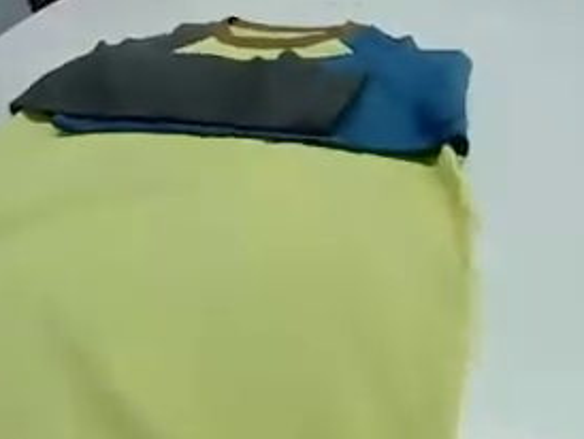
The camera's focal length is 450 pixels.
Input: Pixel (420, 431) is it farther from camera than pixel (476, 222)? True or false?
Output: false
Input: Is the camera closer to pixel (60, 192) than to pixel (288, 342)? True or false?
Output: false
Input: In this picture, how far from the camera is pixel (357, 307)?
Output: 17.8 cm
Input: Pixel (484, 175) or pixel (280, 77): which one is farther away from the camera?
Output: pixel (280, 77)
